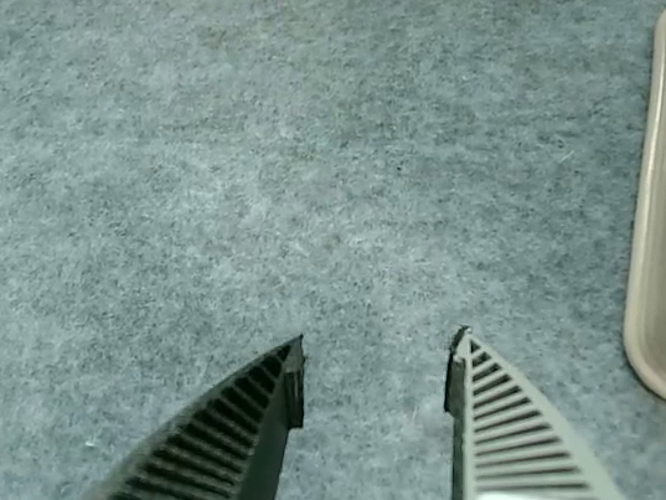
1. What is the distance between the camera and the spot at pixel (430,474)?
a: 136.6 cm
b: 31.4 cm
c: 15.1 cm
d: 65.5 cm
c
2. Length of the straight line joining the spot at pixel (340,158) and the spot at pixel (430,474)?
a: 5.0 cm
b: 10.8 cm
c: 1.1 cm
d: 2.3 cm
b
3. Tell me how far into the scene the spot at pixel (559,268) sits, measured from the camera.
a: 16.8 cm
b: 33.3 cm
a
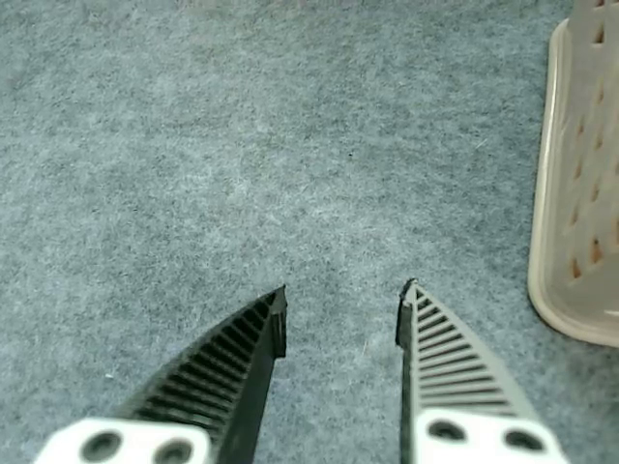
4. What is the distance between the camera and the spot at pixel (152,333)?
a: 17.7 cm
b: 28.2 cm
a
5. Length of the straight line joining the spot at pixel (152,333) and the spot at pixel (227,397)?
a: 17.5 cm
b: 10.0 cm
b
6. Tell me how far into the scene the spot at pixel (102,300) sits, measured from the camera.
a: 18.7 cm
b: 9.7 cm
a
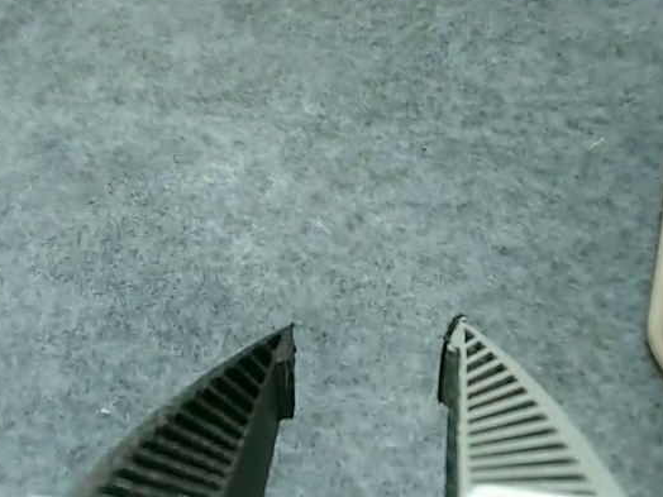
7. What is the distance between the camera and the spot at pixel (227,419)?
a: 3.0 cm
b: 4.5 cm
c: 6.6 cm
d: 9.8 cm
d
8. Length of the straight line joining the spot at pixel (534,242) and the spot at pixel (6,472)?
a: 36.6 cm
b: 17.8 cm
b
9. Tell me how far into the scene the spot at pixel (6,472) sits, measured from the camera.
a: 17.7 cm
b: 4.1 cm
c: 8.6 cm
a
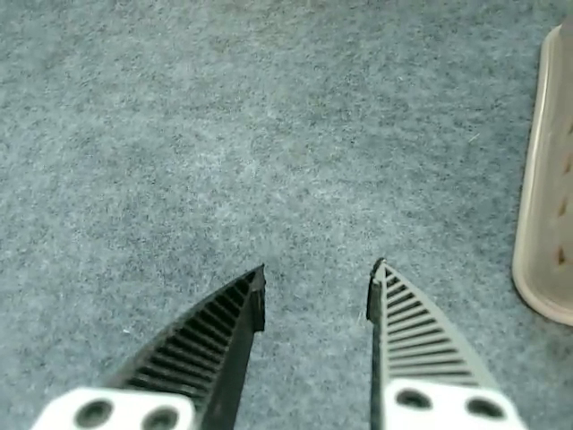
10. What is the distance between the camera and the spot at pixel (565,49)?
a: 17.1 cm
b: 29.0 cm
a
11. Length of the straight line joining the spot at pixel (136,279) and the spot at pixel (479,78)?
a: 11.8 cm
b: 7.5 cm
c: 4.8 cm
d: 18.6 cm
d
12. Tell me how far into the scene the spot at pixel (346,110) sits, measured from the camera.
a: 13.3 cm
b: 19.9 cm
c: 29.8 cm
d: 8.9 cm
b
